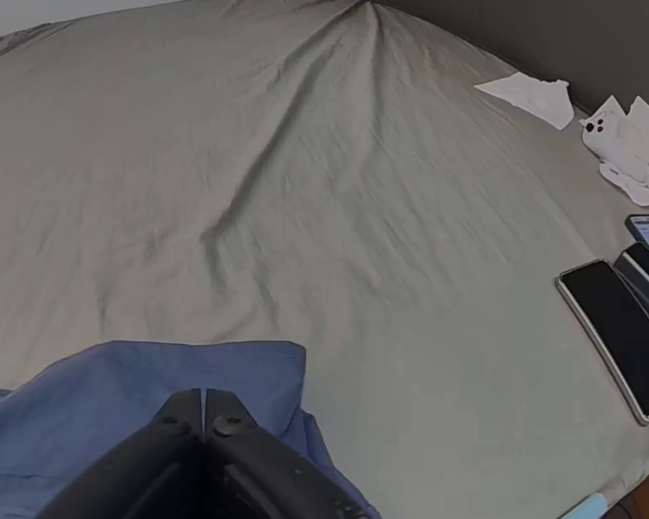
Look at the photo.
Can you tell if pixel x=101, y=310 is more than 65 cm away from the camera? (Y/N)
N
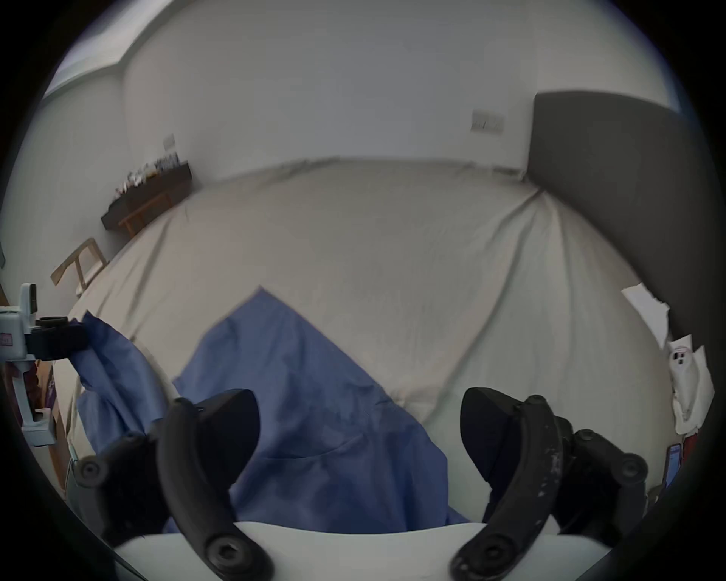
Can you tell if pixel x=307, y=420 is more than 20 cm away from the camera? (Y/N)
N
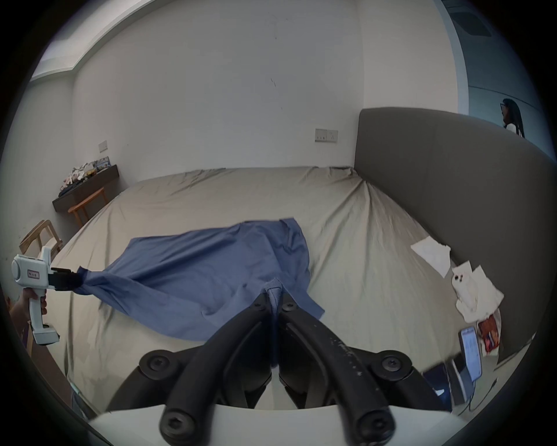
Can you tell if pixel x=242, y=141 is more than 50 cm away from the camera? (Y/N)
Y
